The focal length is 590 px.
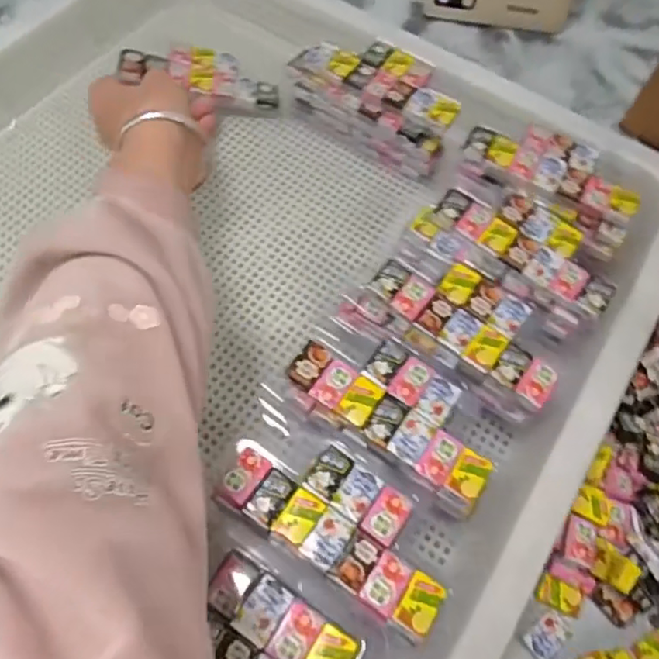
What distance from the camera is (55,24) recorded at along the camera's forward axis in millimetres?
452

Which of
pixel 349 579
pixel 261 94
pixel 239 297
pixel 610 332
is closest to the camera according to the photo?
pixel 349 579

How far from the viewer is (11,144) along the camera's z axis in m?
0.46

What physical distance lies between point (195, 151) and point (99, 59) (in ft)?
0.63

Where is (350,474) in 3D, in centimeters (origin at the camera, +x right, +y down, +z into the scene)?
(1.1, 7.3, 30.0)

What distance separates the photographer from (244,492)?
289 millimetres

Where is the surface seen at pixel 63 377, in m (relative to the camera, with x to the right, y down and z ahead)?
(-0.091, 0.016, 0.201)

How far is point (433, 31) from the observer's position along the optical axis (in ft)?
1.82

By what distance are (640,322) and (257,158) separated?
287 millimetres

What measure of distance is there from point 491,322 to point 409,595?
155 mm

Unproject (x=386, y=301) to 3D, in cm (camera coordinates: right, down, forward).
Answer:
(3.3, -1.6, 34.4)

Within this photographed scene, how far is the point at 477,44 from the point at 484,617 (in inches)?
19.21

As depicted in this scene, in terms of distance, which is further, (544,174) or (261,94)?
(261,94)

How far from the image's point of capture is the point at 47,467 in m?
0.18

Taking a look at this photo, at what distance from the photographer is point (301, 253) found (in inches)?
16.28

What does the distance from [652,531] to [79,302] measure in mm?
341

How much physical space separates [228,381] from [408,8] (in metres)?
0.42

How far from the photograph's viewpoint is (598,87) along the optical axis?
1.770 ft

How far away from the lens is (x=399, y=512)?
11.52 inches

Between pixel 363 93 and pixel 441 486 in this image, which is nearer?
pixel 441 486

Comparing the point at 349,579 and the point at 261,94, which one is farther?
the point at 261,94

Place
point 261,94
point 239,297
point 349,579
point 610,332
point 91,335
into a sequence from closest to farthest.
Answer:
point 91,335 → point 349,579 → point 610,332 → point 239,297 → point 261,94

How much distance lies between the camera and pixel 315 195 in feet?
1.44
